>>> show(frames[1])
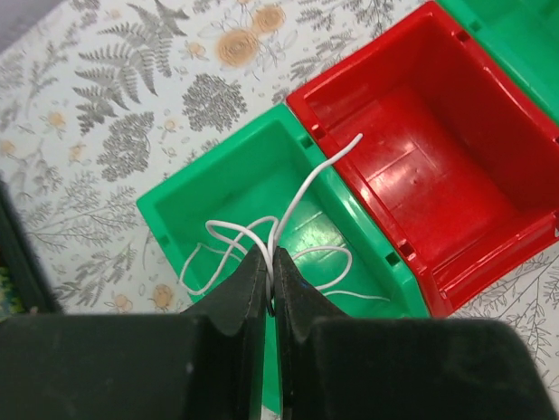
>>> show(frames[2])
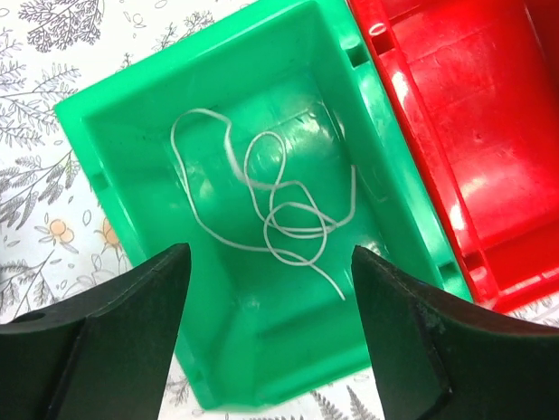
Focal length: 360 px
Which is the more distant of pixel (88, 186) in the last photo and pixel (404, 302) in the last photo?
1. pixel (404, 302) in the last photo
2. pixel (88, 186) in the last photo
2. pixel (88, 186) in the last photo
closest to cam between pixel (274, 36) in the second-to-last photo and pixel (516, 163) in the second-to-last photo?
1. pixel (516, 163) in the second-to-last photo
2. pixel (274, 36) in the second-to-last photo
1. pixel (516, 163) in the second-to-last photo
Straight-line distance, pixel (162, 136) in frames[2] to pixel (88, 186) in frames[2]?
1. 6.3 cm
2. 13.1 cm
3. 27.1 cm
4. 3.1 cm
1. 6.3 cm
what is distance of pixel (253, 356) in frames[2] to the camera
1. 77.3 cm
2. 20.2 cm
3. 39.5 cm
2. 20.2 cm
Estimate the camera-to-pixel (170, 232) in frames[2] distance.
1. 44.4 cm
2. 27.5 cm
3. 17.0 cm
3. 17.0 cm
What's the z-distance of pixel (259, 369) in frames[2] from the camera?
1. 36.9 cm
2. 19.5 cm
2. 19.5 cm
